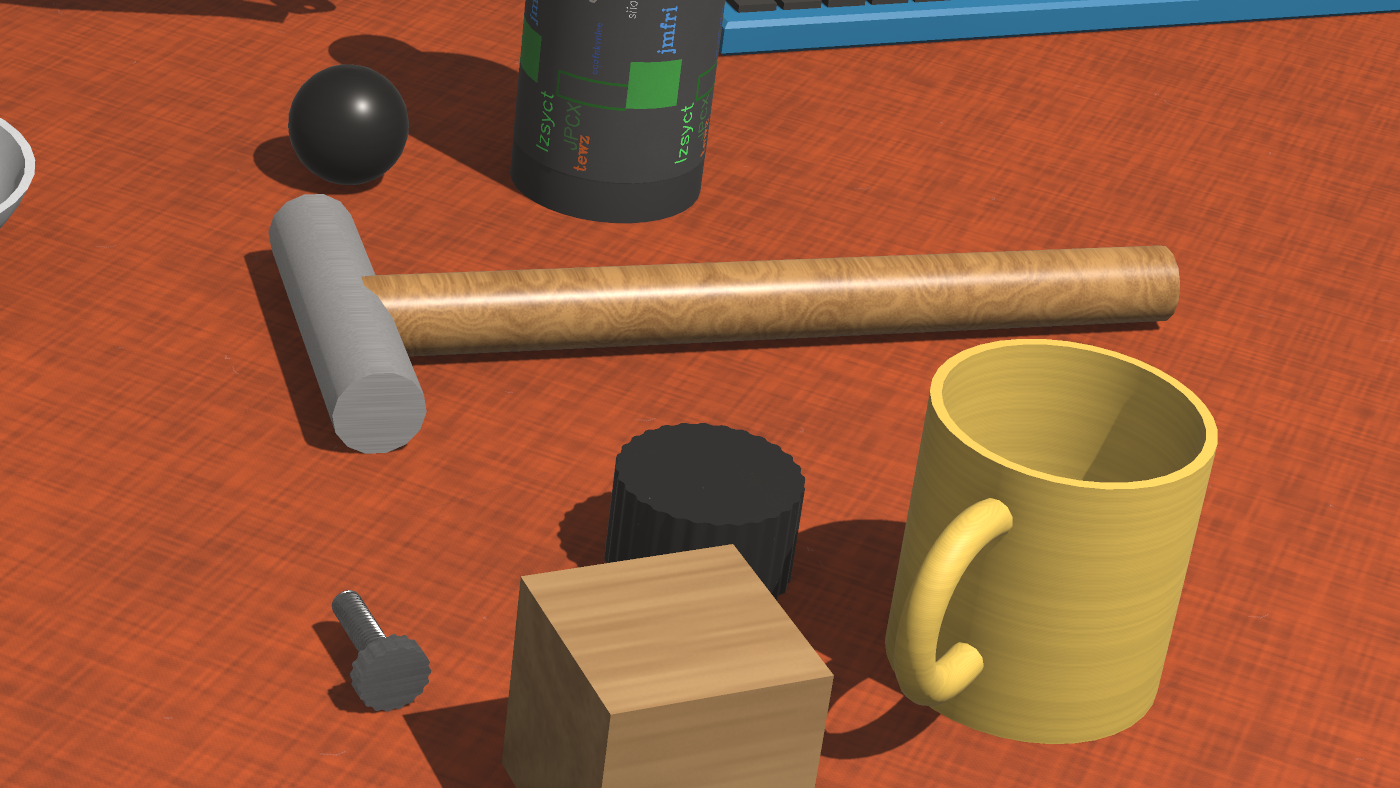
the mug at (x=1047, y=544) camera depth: 69.3 cm
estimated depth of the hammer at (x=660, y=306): 86.0 cm
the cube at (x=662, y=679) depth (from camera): 63.4 cm
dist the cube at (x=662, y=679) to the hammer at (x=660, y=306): 24.4 cm
